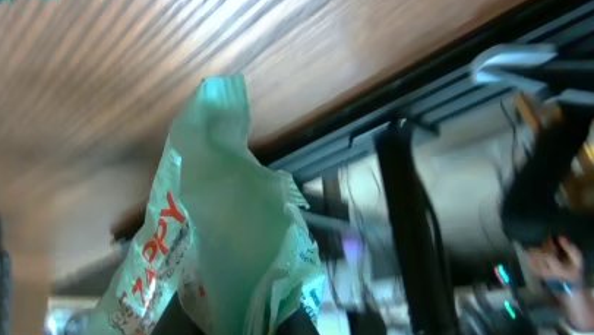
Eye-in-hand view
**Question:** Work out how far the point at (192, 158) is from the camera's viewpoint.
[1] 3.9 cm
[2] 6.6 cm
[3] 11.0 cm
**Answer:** [3]

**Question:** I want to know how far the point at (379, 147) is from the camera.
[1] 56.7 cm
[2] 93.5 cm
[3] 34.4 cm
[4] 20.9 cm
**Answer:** [3]

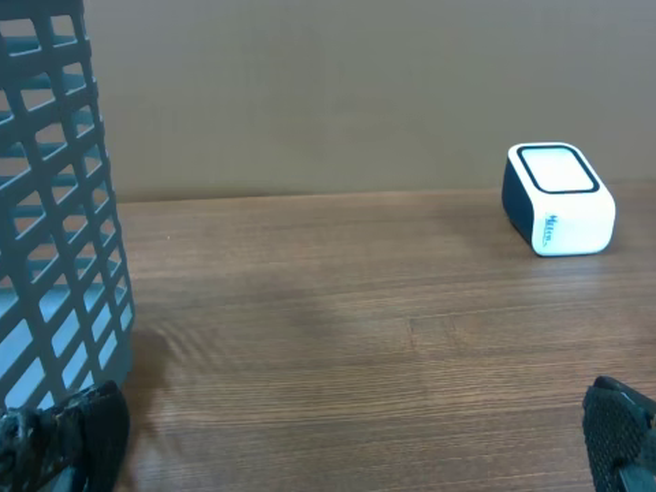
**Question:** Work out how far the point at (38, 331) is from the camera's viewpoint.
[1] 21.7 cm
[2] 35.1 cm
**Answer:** [1]

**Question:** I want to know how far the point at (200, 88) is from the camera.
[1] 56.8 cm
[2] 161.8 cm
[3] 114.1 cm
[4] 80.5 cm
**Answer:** [1]

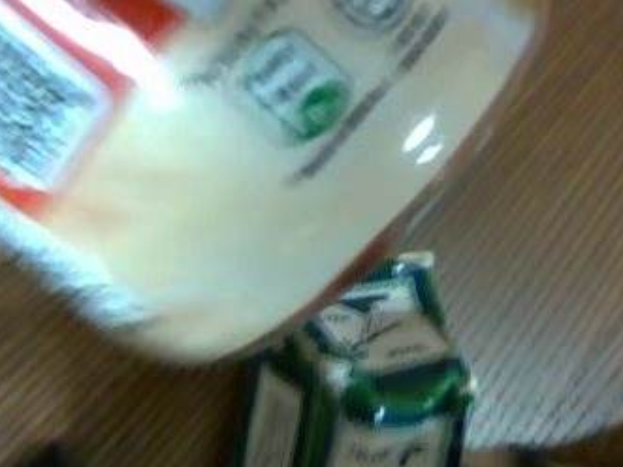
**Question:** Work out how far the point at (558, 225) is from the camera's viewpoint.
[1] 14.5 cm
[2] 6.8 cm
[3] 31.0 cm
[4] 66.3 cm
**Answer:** [1]

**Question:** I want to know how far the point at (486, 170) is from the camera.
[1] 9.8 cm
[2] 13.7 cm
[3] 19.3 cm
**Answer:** [2]

